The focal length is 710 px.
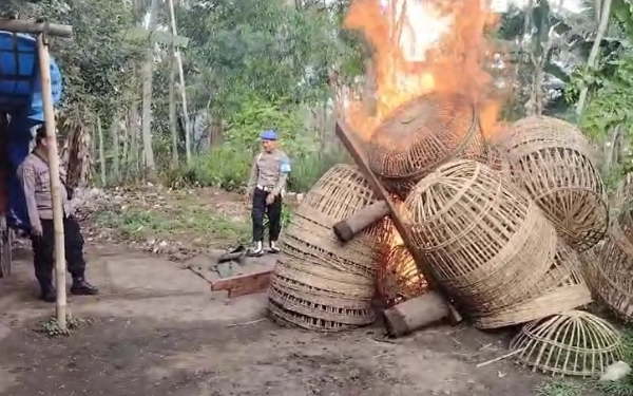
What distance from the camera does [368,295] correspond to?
6.36 meters

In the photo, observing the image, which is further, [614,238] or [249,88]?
[249,88]

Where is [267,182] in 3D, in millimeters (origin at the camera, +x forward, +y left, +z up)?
(9250, 641, 207)

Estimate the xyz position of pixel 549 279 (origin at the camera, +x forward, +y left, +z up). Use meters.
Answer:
(5.67, -1.86, -0.65)

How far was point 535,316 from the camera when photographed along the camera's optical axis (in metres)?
5.56

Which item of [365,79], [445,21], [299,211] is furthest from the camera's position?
[365,79]

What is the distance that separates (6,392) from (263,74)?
12292 millimetres

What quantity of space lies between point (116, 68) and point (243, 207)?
344cm

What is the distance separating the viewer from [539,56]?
699 inches

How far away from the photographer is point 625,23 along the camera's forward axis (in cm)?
646

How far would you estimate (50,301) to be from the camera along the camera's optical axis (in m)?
7.08

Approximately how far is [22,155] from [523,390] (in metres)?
6.39

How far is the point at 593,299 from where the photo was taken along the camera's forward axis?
637cm

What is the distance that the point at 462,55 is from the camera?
7465 mm

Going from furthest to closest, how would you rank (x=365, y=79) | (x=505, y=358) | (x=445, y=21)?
(x=365, y=79) → (x=445, y=21) → (x=505, y=358)

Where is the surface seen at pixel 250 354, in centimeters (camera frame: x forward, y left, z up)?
(575, 54, -127)

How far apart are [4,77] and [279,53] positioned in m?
9.42

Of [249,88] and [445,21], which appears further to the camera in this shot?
[249,88]

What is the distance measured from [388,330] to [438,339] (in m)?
0.43

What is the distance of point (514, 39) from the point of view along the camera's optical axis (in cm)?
1939

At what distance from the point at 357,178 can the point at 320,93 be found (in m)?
10.3

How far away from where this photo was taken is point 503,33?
19359mm

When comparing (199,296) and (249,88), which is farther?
(249,88)
